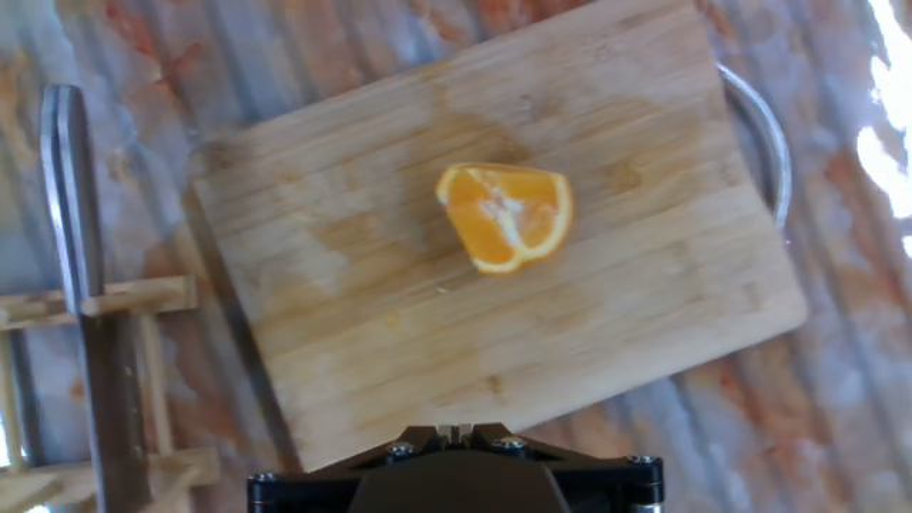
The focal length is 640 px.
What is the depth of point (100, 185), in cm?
41.4
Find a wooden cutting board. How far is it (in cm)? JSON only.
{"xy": [406, 341], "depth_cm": 40.2}
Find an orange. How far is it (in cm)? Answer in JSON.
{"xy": [508, 201], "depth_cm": 36.5}
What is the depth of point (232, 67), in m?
0.414
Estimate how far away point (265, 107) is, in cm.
41.5
